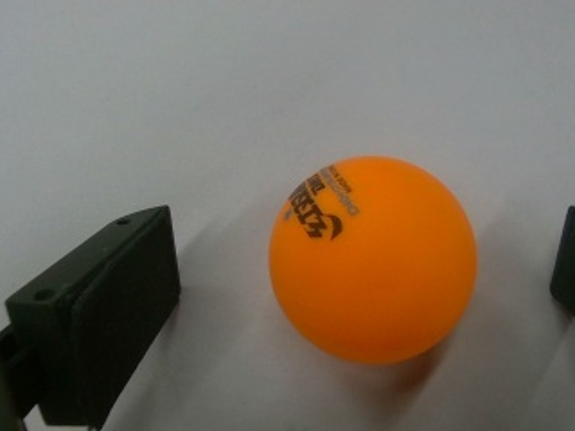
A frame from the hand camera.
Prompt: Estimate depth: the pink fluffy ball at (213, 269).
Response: The camera can't see the pink fluffy ball from here.

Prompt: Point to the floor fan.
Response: The camera can't see the floor fan from here.

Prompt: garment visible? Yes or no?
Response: No

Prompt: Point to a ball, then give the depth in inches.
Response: (372, 261), 2.4 inches

